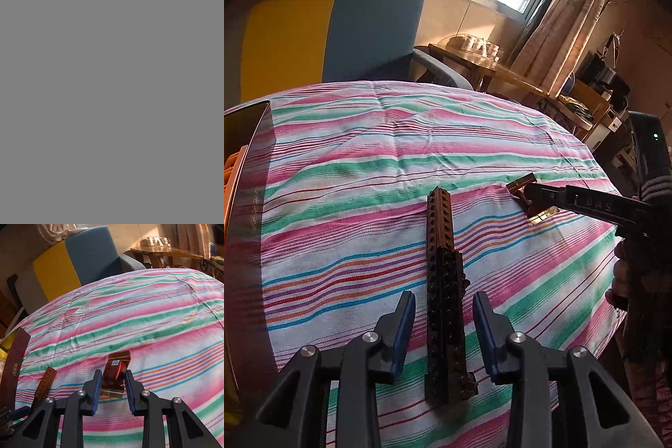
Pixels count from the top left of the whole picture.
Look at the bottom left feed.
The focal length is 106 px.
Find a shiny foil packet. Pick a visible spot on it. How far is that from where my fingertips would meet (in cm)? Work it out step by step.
Where the fingertips would meet: pixel (113, 374), depth ~ 12.9 cm
Shiny foil packet: pixel (116, 375), depth ~ 11.5 cm
Ahead = object depth - fingertip depth = 11.5 - 12.9 = -1.4 cm
Right of the fingertips ~ 0.3 cm
Down from the fingertips ~ -0.2 cm
Distance = sqrt(ahead**2 + right**2 + down**2) = sqrt((-1.4)**2 + 0.3**2 + (-0.2)**2) = 1.4 cm
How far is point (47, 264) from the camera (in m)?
0.598
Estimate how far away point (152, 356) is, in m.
0.139
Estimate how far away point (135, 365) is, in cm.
13.9
